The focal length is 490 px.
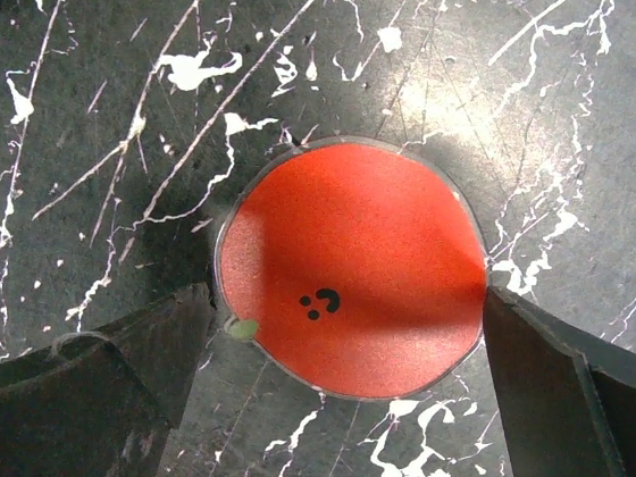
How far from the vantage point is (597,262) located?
149mm

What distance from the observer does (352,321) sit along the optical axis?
0.494 feet

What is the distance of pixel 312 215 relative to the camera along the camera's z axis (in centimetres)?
14.1

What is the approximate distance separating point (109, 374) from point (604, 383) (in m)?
0.086

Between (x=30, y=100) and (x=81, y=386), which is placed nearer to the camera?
(x=81, y=386)

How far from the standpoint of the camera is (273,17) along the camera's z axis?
13.3 centimetres

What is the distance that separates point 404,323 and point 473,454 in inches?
2.50

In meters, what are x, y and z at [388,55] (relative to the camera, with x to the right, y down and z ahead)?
(0.020, -0.051, 0.134)

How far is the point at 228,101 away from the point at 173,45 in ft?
0.066

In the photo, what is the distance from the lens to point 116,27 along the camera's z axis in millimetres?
135

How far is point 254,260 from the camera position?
0.147 m

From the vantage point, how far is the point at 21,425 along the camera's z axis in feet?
0.238

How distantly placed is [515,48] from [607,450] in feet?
0.347

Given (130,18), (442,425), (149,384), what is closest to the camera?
(149,384)

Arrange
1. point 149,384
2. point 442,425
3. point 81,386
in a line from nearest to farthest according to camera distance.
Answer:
point 81,386
point 149,384
point 442,425

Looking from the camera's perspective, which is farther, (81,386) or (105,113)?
(105,113)

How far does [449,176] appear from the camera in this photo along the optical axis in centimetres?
14.3

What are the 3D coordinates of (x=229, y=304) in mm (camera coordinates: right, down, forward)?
(-27, 20, 156)

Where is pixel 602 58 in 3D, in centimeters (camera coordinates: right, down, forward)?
(8.1, -5.1, 13.1)

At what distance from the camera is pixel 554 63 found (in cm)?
13.2

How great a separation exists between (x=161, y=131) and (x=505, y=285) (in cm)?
11.3

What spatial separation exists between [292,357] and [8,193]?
0.095 m
